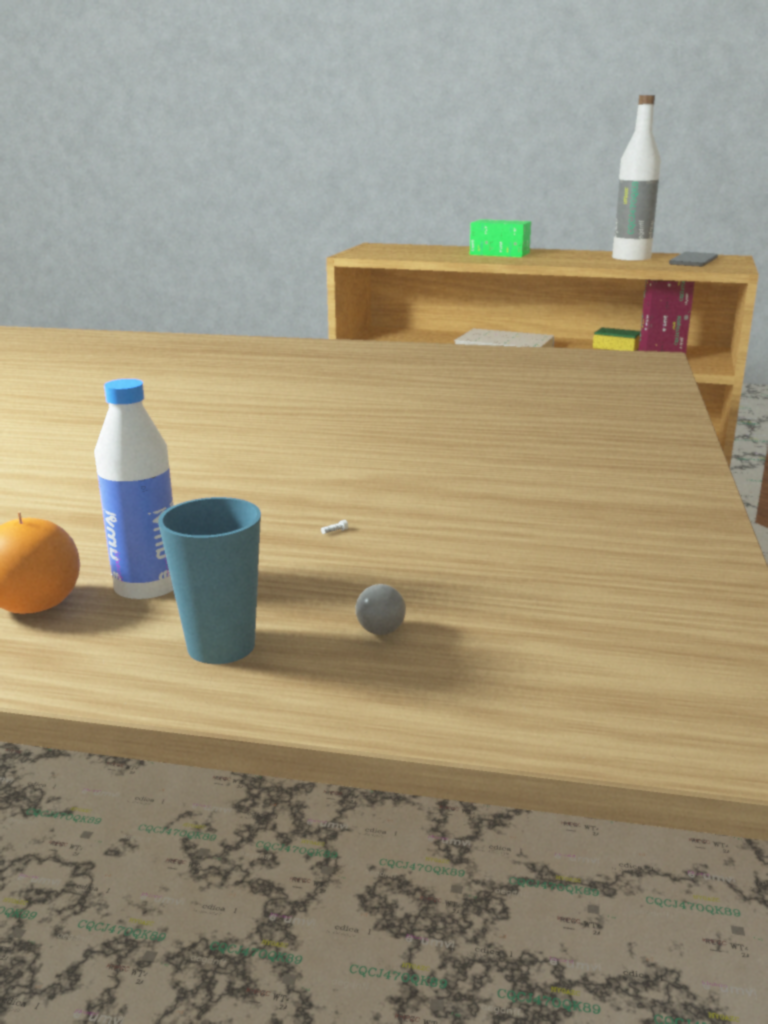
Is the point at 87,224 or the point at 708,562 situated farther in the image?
the point at 87,224

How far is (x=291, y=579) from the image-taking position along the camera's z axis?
82.7 cm

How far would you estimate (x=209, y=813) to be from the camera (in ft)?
5.013

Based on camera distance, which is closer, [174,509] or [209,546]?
[209,546]

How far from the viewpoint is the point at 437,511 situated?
0.965 metres

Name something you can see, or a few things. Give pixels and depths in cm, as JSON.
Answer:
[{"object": "bottle", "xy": [134, 492], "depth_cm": 75.8}]

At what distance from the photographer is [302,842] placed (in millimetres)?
1466

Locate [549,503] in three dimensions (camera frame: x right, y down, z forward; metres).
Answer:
(0.174, -0.009, 0.983)

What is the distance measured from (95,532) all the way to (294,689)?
1.154 ft

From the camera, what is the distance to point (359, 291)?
209.5 centimetres

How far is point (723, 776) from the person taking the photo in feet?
1.903

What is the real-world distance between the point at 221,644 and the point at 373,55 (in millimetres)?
3703

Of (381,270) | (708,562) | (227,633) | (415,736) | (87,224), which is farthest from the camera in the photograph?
(87,224)

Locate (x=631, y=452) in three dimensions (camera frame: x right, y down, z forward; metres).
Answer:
(0.298, -0.072, 1.126)

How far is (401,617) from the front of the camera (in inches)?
28.56

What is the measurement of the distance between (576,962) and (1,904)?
0.819 meters

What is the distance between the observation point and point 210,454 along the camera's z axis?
44.48 inches

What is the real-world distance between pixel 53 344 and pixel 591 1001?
1.346 m
